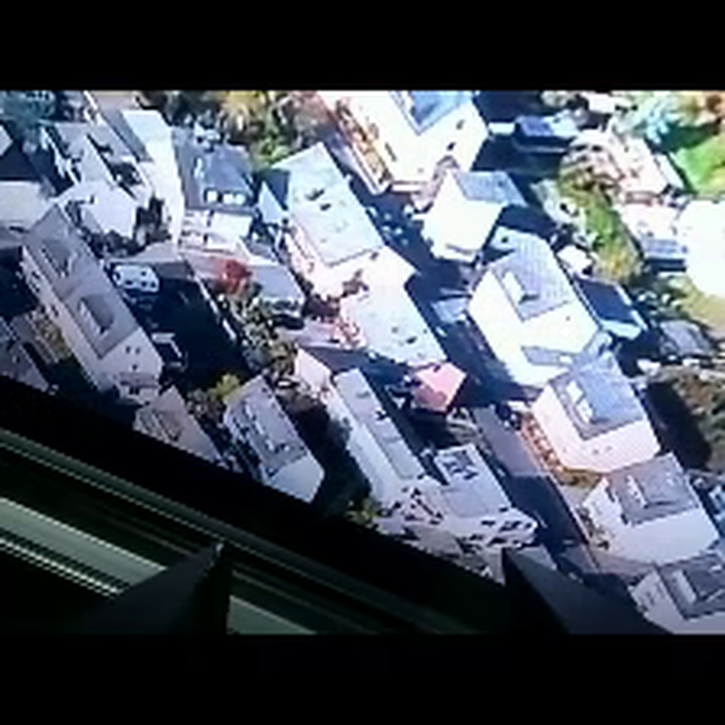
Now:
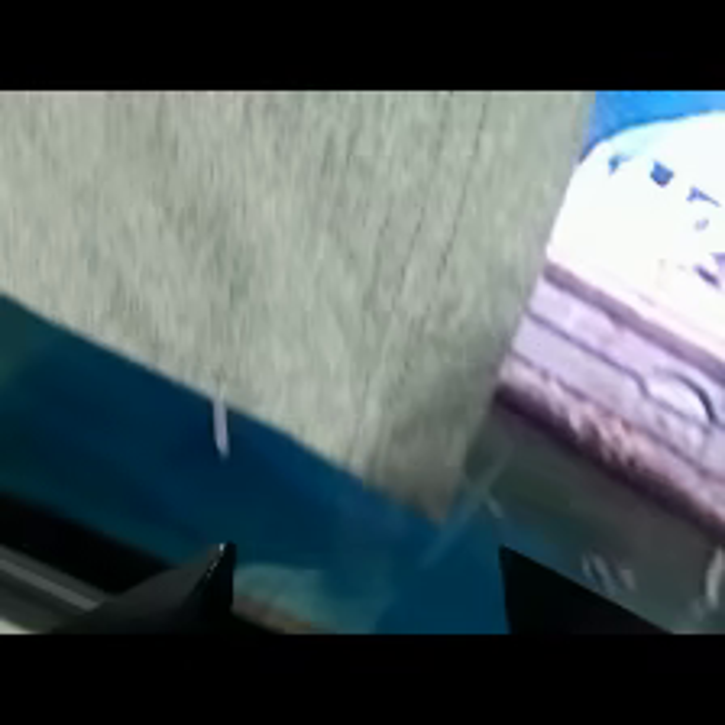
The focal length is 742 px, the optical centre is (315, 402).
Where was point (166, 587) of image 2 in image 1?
on the gripper
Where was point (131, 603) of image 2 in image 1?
on the gripper
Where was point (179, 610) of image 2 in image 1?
on the gripper
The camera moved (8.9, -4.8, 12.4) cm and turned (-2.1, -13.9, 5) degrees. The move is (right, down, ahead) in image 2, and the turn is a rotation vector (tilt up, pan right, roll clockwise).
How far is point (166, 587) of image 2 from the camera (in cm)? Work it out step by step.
In image 1: it moves with the camera, so can't triangulate
Depth by eye ≈ 15.9 cm
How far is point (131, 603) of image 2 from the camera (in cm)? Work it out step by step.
In image 1: it moves with the camera, so can't triangulate
Depth by eye ≈ 14.9 cm
